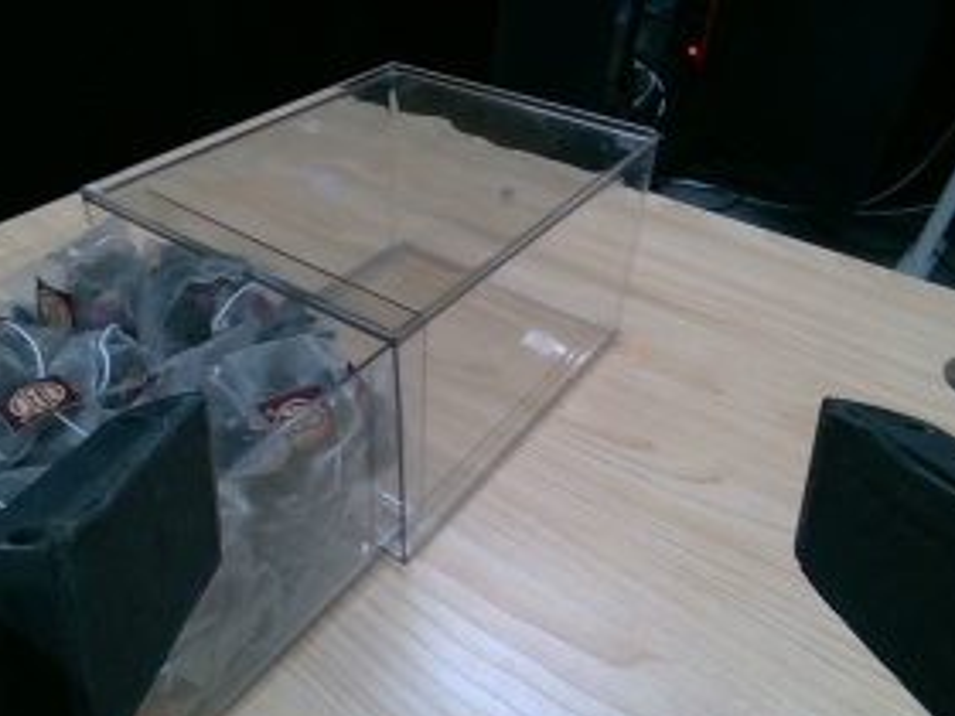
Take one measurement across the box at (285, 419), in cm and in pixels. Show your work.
Actual size ≈ 18.5 cm
Endpoints: (84, 191), (407, 557)
Apparent size = √((407 − 84)² + (557 − 191)²) = 488 px
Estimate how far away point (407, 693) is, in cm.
25.1
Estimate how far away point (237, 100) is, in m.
1.406
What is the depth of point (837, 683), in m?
0.256
